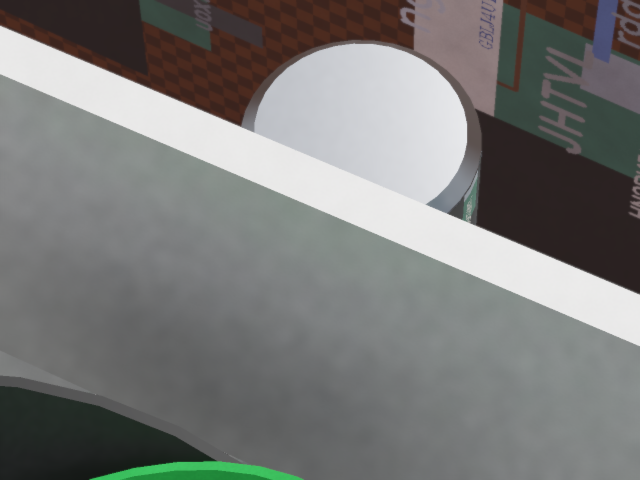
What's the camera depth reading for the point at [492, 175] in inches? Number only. 54.3
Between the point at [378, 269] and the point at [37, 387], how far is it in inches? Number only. 3.5
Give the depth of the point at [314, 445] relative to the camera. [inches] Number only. 30.1
